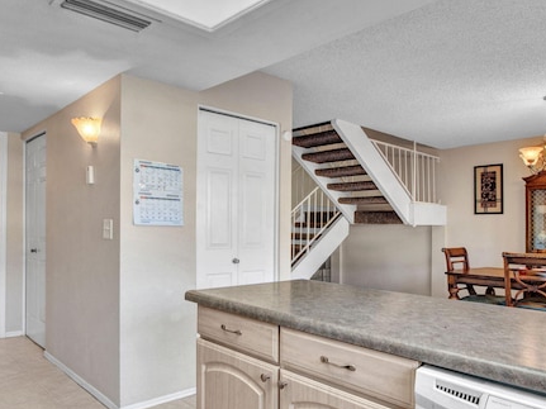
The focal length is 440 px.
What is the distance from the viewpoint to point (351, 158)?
17.7ft

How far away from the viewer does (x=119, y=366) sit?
2826 mm

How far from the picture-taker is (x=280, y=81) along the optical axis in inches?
145

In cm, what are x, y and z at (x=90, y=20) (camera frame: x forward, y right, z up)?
(227, -87, 87)

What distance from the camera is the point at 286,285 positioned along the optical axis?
82.3 inches

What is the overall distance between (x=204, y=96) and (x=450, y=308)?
238 centimetres

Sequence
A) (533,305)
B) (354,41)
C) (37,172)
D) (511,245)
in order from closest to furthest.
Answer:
(354,41)
(533,305)
(37,172)
(511,245)

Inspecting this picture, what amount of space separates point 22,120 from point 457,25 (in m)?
3.82

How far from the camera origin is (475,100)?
4.06 metres

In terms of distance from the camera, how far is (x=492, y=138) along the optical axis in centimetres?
567

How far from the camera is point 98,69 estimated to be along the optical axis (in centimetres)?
288

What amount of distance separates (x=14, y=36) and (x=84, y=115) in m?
0.99

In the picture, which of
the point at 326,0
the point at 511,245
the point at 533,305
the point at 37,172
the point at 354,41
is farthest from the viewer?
the point at 511,245

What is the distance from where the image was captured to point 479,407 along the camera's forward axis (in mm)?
903

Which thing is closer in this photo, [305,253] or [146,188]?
[146,188]

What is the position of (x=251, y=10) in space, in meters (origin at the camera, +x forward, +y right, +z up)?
(2.10, -0.09, 0.87)

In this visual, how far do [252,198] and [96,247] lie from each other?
46.3 inches

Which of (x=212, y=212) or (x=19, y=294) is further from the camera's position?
(x=19, y=294)

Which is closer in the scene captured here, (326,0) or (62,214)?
(326,0)

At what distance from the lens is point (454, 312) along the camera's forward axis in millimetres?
1447

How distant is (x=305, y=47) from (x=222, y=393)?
179 cm

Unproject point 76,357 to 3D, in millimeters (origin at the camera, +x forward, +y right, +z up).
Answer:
(3421, -1503, -1183)

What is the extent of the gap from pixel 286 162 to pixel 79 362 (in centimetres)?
224
